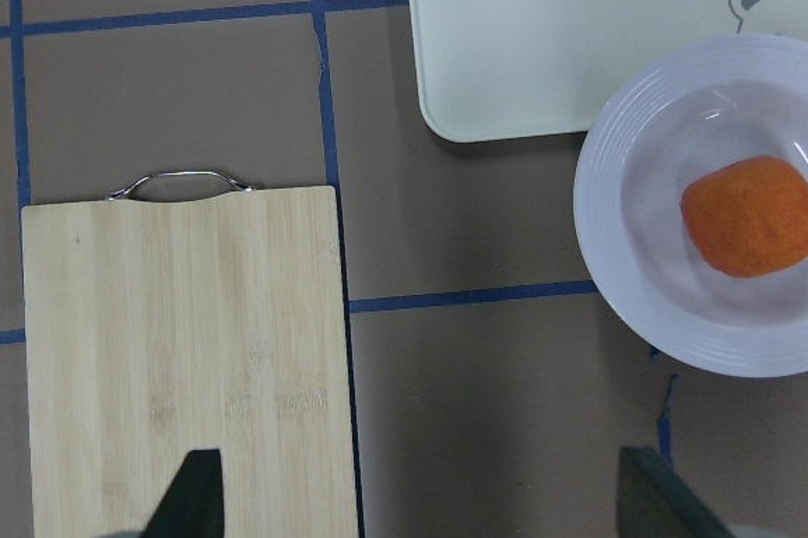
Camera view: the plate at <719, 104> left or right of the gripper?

Right.

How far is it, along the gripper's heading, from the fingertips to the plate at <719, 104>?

About 32.8 cm.

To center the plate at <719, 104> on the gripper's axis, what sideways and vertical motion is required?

Right 24.3 cm, up 11.5 cm.

